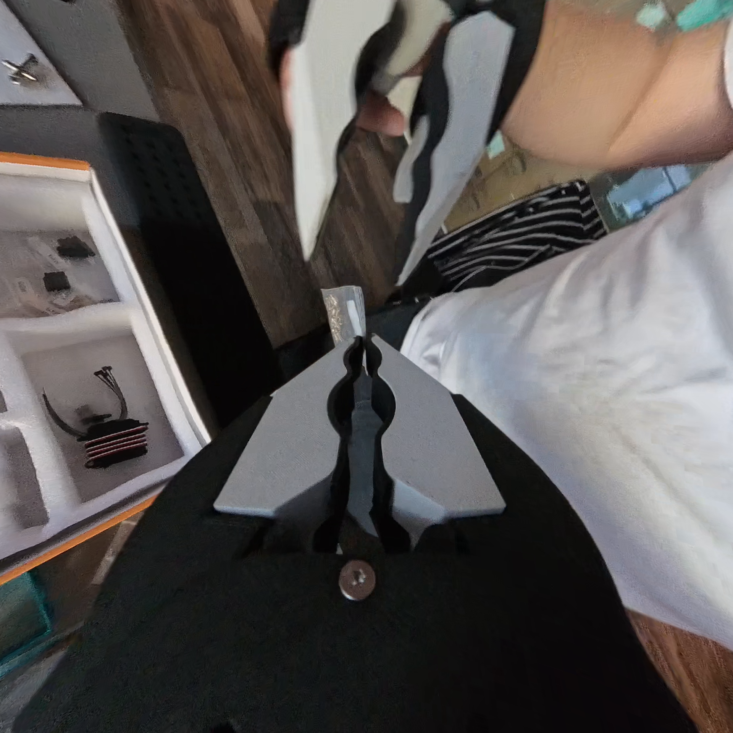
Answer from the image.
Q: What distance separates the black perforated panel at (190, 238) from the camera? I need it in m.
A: About 0.419 m from the camera.
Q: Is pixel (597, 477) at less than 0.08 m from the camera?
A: no
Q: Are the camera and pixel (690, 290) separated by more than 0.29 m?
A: no
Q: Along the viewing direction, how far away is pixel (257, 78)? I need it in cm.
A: Approximately 163.9 cm.
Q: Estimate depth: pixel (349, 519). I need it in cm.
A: Its depth is about 44.7 cm.
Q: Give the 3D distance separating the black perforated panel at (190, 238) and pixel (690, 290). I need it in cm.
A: Looks like 50.8 cm.
